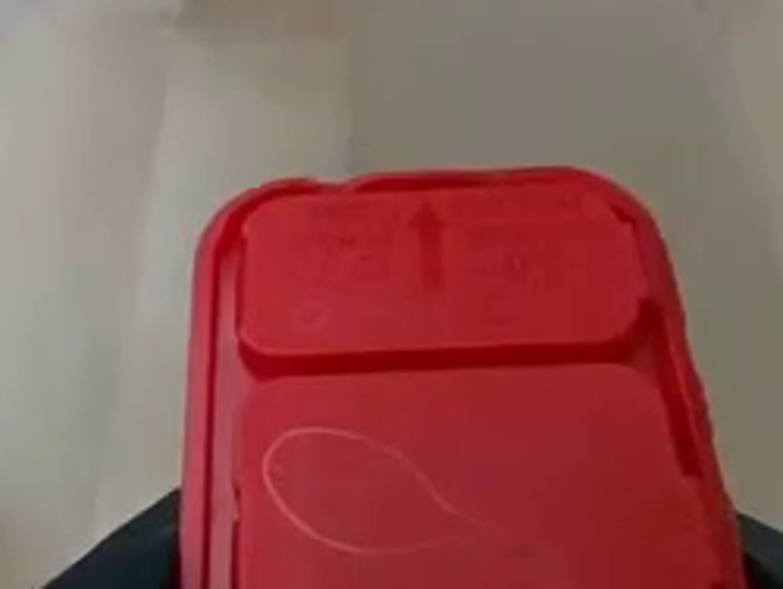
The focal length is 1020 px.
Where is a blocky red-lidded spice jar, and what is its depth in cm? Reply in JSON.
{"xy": [465, 515], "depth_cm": 8.4}
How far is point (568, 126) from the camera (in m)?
0.247
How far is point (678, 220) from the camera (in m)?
0.228
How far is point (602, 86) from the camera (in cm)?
25.5
